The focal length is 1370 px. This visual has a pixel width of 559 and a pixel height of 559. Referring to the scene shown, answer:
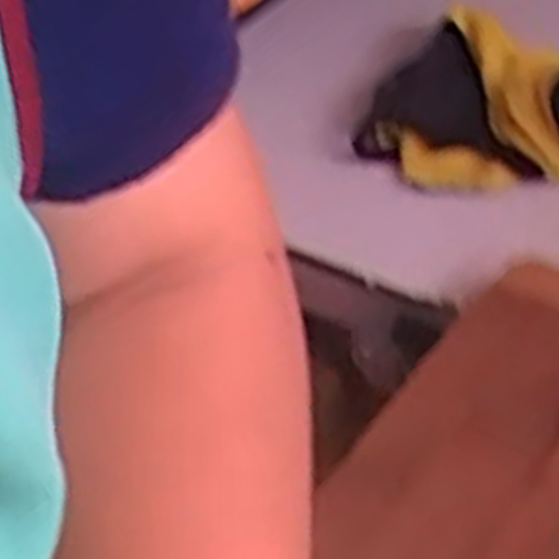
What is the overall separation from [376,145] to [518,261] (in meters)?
0.150

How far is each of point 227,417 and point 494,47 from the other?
53.5 centimetres

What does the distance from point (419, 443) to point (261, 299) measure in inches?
10.73

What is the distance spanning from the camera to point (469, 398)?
62.9 cm

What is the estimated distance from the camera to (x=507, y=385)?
0.635m

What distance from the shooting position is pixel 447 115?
2.711ft

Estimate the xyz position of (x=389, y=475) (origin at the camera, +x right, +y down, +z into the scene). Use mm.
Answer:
(48, 85, 593)

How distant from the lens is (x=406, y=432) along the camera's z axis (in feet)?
2.016

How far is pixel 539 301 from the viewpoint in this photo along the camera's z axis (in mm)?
684

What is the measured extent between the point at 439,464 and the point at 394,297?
0.174 metres

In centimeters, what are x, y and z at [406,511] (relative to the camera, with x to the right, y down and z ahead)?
(5.3, 9.7, 57.4)

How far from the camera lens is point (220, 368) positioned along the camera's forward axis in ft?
1.124

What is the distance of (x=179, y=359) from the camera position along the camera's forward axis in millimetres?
342

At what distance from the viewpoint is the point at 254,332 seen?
1.143 feet

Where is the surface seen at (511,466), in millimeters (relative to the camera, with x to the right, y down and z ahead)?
(100, 81, 589)

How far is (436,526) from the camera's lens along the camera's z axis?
1.857 ft
